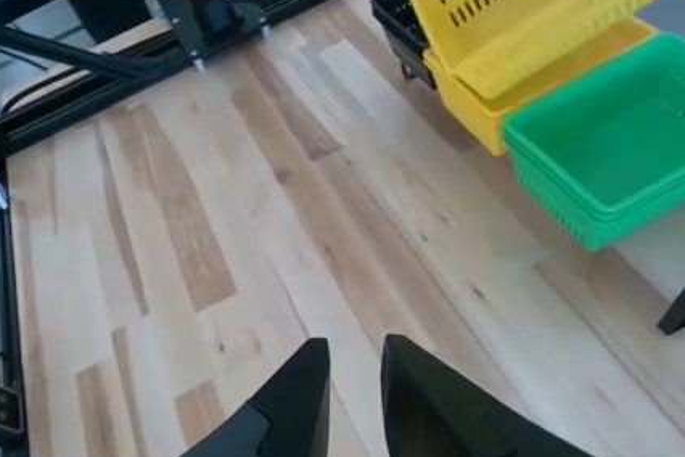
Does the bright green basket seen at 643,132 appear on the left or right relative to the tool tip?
right
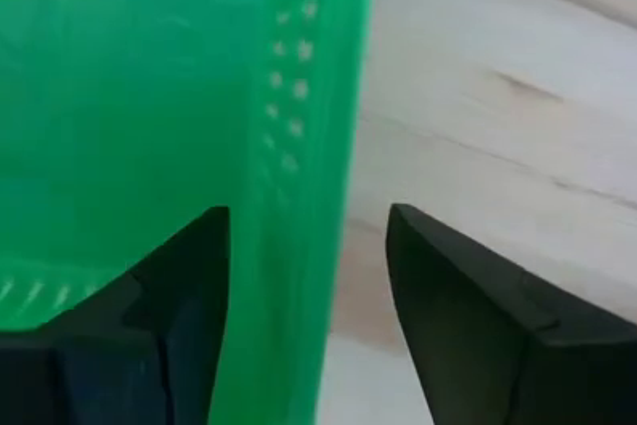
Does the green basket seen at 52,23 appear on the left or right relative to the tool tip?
left
